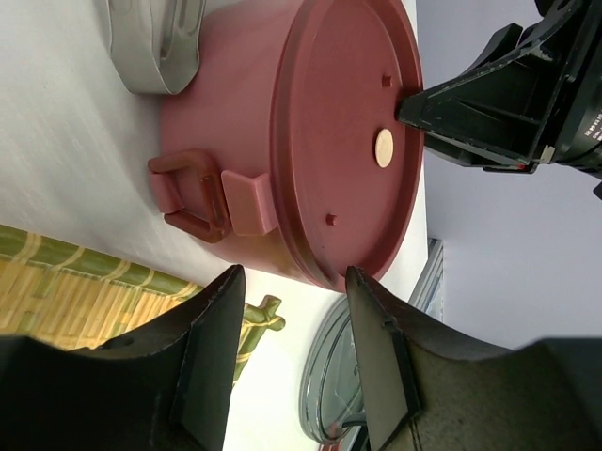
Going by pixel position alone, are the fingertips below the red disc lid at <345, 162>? yes
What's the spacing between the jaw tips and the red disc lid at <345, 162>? 58 mm
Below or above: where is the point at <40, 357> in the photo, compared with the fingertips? below
